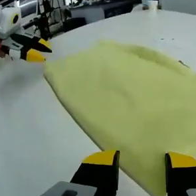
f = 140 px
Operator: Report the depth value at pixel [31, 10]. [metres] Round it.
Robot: It's roughly 0.59 m from the lens.
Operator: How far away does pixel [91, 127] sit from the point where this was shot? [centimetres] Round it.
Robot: Depth: 18 cm.
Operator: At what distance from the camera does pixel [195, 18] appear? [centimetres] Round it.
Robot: Its depth is about 56 cm.
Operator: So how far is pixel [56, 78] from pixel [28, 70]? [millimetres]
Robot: approx 175 mm
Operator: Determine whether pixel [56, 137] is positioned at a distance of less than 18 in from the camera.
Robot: yes
